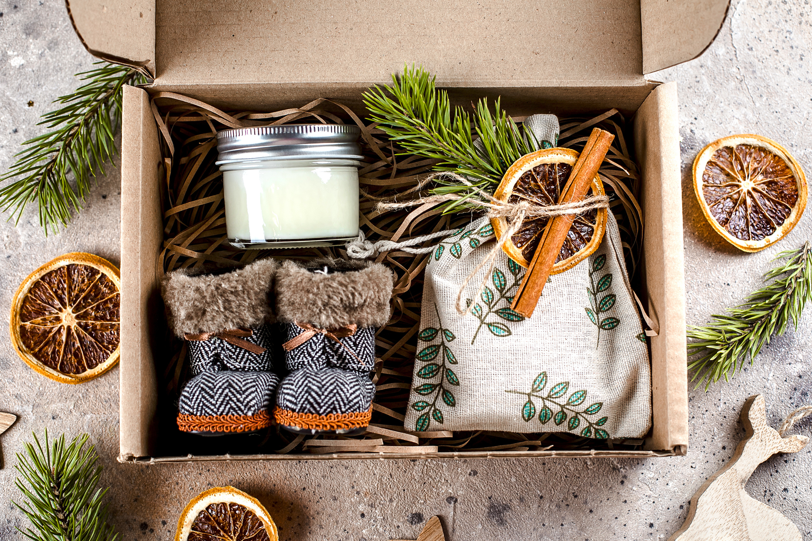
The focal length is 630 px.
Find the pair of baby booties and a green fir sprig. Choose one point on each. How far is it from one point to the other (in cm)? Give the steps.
Pair of baby booties: pixel (269, 322), depth ≈ 32.3 cm
Green fir sprig: pixel (447, 131), depth ≈ 30.6 cm
Offset across the image ≈ 13.1 cm
Depth offset = 32.3 - 30.6 = 1.7 cm
Total distance = √(offset across the image² + depth offset²) = √(13.1² + 1.7²) = 13.2 cm
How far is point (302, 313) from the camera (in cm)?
30.4
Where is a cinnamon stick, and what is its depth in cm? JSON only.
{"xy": [561, 222], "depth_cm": 30.6}
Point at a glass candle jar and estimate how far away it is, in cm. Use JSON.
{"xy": [290, 184], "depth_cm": 30.7}
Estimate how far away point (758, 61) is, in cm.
37.5
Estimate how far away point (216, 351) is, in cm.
31.2
